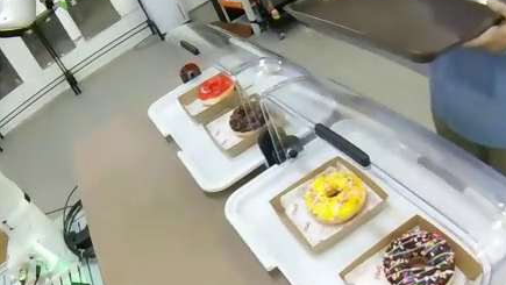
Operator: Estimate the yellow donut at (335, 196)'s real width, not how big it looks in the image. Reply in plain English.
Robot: Roughly 9.4cm.
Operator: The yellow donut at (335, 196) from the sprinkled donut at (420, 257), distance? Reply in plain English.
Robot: They're about 18.2cm apart.
